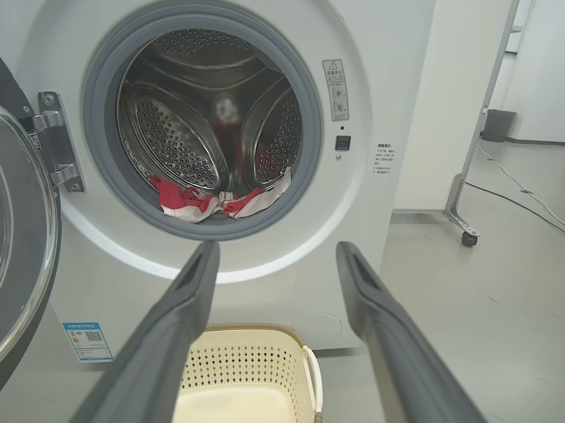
teleop here, will the grey rubber seal at (185,13) fit between the pads at 19 centimetres open? Write 1 for yes and 0 for no.
0
How far is it from the latch at (46,124) over to the washing machine at (88,94)? Answer in cm. No need to be exact. Write numbers in words.
seven centimetres
Where along the depth axis is the grey rubber seal at (185,13), counting from the camera? Answer in cm. No need to be exact. Write numbers in words.
thirty-six centimetres
